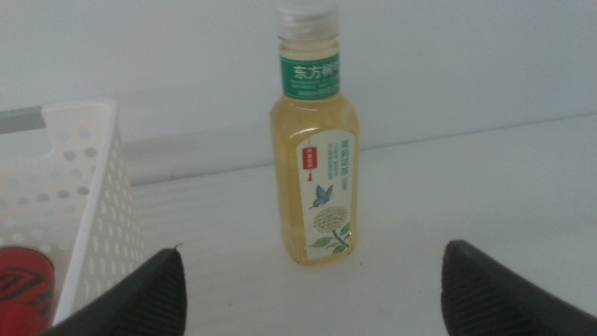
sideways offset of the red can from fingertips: Left: 20.3 cm.
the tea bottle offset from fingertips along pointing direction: 17.4 cm.
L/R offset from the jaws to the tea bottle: Right: 0.9 cm.
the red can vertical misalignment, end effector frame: Down: 11.3 cm.
